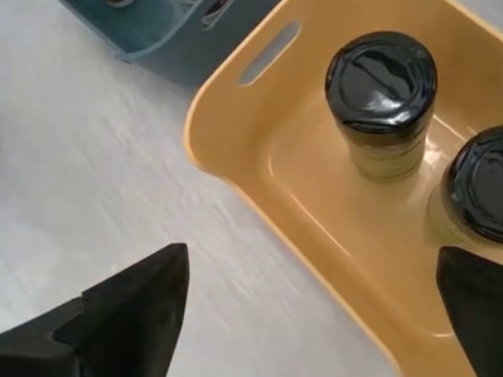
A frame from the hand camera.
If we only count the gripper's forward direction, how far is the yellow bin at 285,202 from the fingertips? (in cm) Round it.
15
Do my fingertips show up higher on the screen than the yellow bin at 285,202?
no
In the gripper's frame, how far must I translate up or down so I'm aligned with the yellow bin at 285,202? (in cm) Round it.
4 down
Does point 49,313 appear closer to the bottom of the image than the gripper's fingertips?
yes
